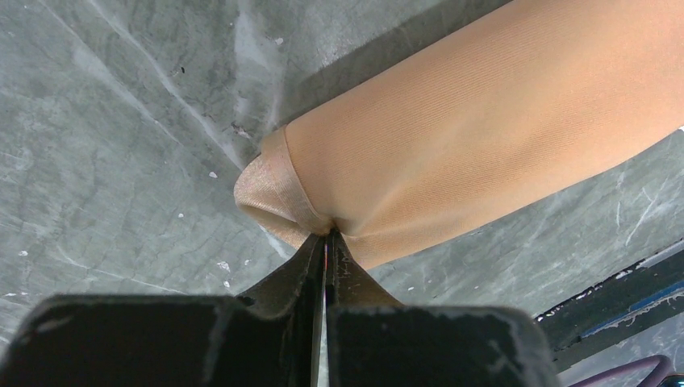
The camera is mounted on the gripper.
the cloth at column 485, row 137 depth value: 11 cm
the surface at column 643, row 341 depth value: 32 cm
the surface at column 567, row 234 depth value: 19 cm
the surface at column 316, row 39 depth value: 10 cm
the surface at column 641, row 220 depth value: 20 cm
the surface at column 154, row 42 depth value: 9 cm
